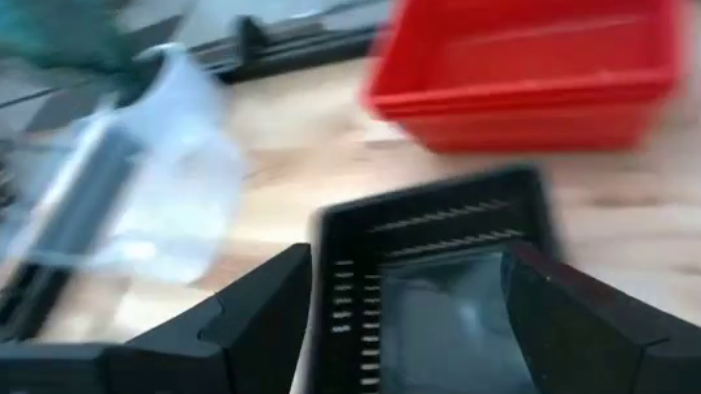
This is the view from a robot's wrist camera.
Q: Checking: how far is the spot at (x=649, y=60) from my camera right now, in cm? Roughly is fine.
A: 24 cm, roughly.
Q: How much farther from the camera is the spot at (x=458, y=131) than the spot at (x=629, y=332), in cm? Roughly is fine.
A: Close to 19 cm.
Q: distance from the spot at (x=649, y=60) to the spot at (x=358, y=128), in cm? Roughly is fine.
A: I get 21 cm.
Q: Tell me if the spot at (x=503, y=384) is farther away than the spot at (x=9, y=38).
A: No.
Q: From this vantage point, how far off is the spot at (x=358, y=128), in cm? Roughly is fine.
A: 36 cm, roughly.
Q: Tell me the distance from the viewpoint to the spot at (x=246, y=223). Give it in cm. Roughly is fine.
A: 37 cm or so.
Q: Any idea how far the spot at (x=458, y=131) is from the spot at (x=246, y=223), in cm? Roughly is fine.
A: approx 20 cm
